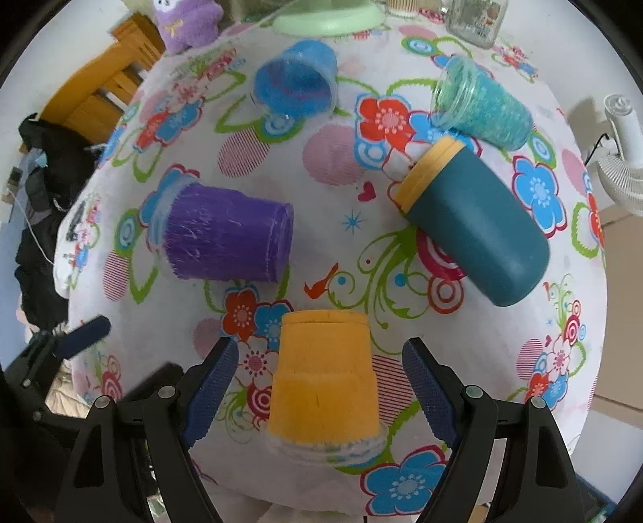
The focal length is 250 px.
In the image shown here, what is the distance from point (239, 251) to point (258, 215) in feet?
0.076

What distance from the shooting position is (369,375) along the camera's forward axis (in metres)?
0.127

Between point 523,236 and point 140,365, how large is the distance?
1.118 feet

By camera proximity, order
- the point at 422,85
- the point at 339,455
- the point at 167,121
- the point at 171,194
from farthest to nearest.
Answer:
the point at 167,121, the point at 422,85, the point at 171,194, the point at 339,455

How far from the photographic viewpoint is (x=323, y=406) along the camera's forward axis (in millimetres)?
108

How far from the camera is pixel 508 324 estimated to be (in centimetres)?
15.2

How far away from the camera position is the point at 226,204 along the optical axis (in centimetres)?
13.5

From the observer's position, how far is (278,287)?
0.183 meters

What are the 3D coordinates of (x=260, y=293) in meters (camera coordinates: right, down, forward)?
(-0.045, 0.014, 0.184)

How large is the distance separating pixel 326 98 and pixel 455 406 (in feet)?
0.753

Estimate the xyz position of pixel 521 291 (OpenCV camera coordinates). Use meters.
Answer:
(0.125, 0.010, 0.115)

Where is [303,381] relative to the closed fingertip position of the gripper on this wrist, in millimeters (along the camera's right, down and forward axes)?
(-9, 16, -15)

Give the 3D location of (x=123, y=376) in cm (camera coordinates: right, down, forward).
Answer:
(-22.2, 11.5, 19.8)

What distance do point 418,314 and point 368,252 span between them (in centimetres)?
5.8

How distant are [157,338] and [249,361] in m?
0.102

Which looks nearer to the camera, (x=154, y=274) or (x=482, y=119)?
(x=482, y=119)

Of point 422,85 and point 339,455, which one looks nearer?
point 339,455

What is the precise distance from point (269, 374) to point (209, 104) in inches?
11.75

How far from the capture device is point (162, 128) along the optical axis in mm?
232

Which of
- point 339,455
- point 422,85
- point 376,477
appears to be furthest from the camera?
point 422,85

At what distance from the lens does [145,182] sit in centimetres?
22.2

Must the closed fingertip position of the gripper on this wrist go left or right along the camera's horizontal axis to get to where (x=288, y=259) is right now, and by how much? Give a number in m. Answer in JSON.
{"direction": "left", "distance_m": 0.023}

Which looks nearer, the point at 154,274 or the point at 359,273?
the point at 359,273

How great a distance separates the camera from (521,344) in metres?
0.148

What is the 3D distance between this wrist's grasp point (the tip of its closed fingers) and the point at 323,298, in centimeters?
5.2

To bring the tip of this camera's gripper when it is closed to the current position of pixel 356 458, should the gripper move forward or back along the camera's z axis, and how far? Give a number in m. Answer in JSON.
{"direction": "back", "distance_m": 0.031}

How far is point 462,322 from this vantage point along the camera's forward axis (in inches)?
6.28
